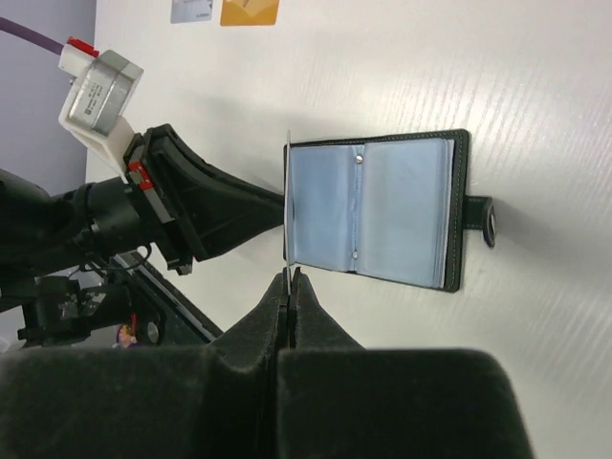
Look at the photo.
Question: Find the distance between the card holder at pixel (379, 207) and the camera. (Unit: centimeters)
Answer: 26.7 cm

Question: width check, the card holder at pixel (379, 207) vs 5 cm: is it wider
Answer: yes

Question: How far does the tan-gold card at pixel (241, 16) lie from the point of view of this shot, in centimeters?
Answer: 36.0 cm

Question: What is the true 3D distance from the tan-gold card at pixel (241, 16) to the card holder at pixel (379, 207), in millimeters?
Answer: 241 mm

